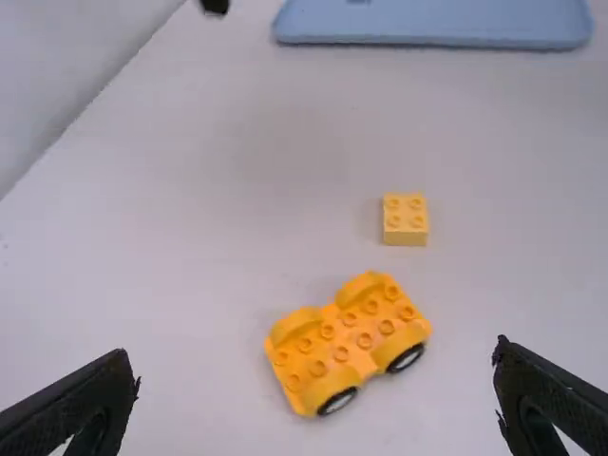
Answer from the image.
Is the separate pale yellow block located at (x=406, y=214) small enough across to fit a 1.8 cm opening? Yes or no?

no

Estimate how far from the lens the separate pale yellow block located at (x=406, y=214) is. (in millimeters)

Somewhere near 276 mm.

